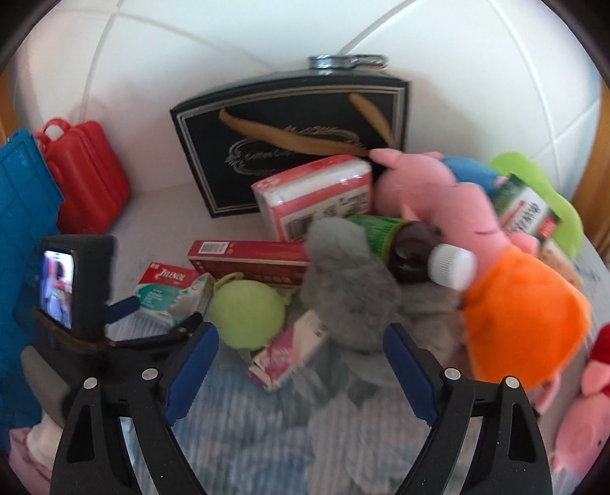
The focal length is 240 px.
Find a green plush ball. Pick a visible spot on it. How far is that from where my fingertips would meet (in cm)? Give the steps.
Where the fingertips would meet: at (302, 324), depth ≈ 12.9 cm
Green plush ball: at (246, 312), depth ≈ 18.1 cm
Forward = object depth - fingertip depth = 18.1 - 12.9 = 5.2 cm
Right of the fingertips ≈ -4.3 cm
Down from the fingertips ≈ 0.6 cm
Distance = √(forward² + right² + down²) = √(5.2² + (-4.3)² + 0.6²) = 6.8 cm
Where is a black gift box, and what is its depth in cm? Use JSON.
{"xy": [304, 102], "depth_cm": 20.5}
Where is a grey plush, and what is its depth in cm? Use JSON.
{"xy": [352, 291], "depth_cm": 15.4}
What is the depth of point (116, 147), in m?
0.34
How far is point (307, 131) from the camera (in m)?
0.23
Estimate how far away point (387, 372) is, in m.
0.15
